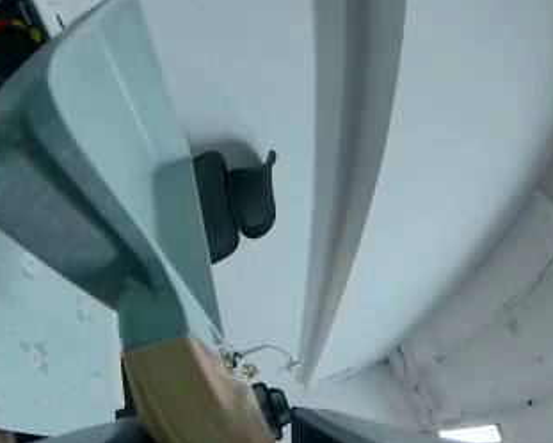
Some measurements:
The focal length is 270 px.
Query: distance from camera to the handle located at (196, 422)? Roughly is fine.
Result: 6 centimeters.
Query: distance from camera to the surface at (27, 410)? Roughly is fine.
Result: 10 centimeters.
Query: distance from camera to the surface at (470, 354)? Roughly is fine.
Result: 242 centimeters.
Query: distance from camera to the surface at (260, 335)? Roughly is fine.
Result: 181 centimeters.
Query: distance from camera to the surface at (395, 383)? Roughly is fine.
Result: 370 centimeters.
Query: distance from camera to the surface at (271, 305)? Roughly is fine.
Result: 155 centimeters.
